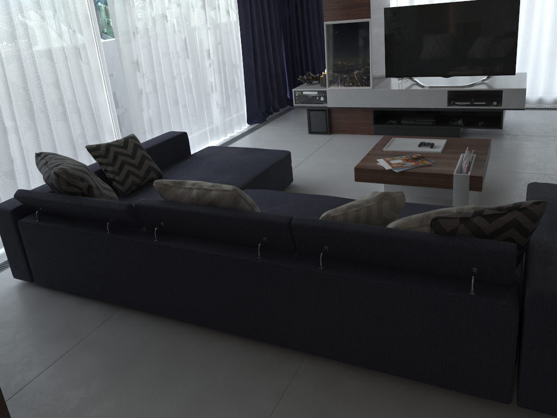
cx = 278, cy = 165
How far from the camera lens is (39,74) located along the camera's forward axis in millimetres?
3458

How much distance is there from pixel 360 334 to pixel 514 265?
0.63 m

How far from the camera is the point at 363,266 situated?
73.3 inches

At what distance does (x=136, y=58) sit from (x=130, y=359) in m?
2.79

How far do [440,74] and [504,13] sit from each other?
0.77m

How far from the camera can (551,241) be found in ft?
5.83

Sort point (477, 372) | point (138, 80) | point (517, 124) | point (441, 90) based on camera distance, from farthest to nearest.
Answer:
point (517, 124) > point (441, 90) > point (138, 80) > point (477, 372)

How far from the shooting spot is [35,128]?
343 centimetres

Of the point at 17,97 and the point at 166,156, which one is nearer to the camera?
the point at 17,97

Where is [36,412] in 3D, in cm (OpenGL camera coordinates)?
(-96, -97, -190)

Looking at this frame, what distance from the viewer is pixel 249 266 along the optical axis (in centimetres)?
200

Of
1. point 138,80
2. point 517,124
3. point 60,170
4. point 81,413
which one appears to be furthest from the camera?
point 517,124

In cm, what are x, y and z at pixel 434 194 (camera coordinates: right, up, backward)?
(112, -20, -347)

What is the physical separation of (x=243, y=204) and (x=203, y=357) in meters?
0.69

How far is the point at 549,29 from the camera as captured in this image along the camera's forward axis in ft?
17.8

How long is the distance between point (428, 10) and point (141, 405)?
4.20 metres

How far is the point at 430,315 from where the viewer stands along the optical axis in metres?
1.70

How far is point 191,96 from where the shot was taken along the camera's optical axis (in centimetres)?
498

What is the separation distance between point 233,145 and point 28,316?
3.06 m

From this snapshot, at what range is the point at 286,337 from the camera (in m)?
2.04

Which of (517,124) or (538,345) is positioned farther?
(517,124)

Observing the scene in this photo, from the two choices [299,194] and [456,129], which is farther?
[456,129]

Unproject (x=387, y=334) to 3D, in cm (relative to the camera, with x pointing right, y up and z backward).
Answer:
(41, -64, -181)
